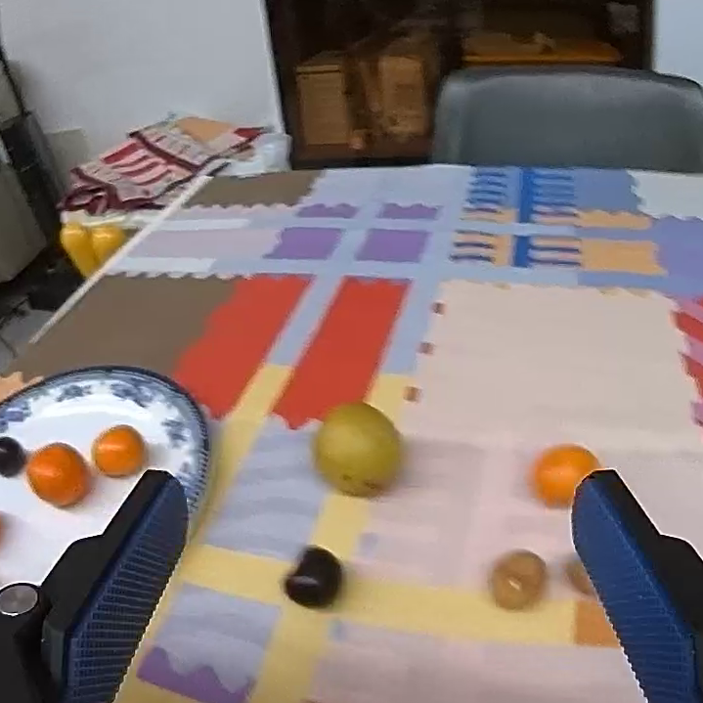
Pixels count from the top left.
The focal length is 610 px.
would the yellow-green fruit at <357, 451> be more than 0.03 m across Yes
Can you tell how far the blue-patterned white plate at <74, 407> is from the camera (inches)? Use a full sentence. The camera sees the blue-patterned white plate at <74, 407> at a depth of 15.5 in.
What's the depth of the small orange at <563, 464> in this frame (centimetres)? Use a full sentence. The small orange at <563, 464> lies at roughly 29.0 cm from the camera.
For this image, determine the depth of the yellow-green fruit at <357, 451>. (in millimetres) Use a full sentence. In camera coordinates, the yellow-green fruit at <357, 451> has a depth of 302 mm.
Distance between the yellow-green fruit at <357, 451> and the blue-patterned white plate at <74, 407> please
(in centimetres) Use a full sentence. As the crow flies, the yellow-green fruit at <357, 451> to the blue-patterned white plate at <74, 407> is 22.9 cm.
